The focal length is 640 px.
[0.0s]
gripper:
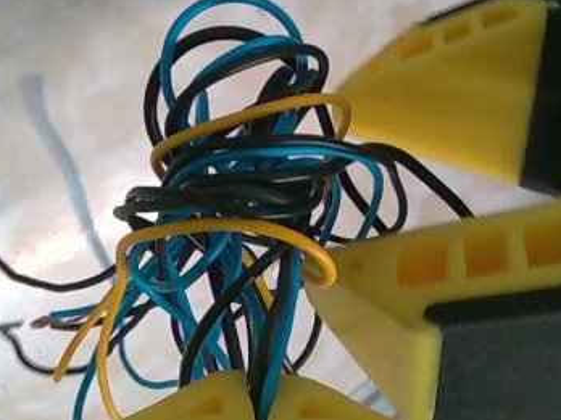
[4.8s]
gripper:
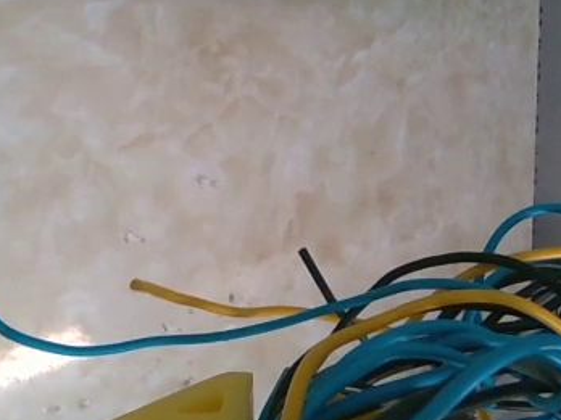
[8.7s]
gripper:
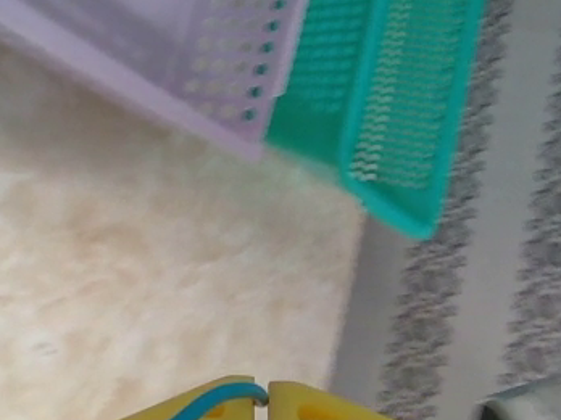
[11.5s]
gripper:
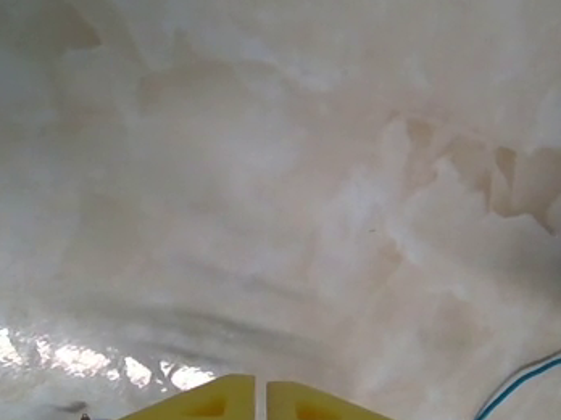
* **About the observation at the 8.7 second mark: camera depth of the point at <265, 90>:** 378 millimeters
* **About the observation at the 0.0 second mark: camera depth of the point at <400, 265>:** 123 millimeters
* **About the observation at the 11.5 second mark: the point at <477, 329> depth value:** 215 millimeters
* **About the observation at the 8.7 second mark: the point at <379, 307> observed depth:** 809 millimeters
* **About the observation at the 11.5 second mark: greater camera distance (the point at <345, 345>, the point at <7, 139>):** the point at <345, 345>
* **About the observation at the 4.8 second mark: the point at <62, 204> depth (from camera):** 278 millimeters
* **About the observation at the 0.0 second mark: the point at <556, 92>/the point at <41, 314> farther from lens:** the point at <41, 314>
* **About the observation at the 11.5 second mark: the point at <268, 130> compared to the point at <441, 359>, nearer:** the point at <268, 130>
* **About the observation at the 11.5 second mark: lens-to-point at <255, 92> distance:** 147 millimeters
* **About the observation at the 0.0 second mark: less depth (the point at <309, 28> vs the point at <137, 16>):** the point at <137, 16>
